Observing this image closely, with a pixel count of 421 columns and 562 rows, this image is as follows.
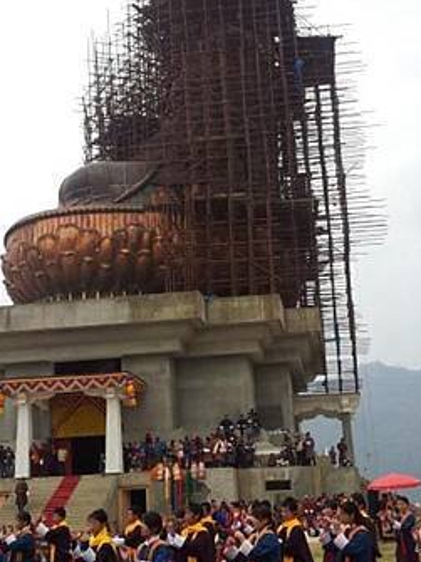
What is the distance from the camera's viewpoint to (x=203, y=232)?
3007cm

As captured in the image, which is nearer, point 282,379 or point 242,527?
point 242,527

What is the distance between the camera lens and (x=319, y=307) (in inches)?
1234

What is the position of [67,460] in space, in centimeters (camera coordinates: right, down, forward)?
(-393, 494, 2638)

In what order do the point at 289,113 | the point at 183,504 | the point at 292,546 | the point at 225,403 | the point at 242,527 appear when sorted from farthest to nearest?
the point at 289,113 > the point at 225,403 > the point at 183,504 > the point at 242,527 > the point at 292,546

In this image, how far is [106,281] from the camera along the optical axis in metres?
28.9

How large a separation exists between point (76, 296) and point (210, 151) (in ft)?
21.3

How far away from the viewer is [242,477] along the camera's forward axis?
22.4 m

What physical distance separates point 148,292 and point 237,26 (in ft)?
36.1

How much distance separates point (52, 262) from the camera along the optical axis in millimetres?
28945

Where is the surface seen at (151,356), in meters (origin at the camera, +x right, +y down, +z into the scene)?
(-1.64, 2.11, 26.80)

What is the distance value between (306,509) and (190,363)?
781cm

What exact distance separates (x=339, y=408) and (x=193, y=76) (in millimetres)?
12234

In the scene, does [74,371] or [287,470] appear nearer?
[287,470]

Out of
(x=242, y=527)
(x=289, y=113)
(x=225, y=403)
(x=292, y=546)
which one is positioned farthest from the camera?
(x=289, y=113)

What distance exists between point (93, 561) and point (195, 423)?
61.5ft

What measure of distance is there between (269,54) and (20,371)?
1473cm

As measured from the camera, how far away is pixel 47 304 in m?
26.4

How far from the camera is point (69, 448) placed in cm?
2791

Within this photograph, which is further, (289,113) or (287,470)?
(289,113)

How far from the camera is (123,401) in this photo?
2549 cm

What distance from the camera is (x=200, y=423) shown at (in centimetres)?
2731

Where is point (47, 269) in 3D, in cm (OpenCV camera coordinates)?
(-493, -36, 2902)
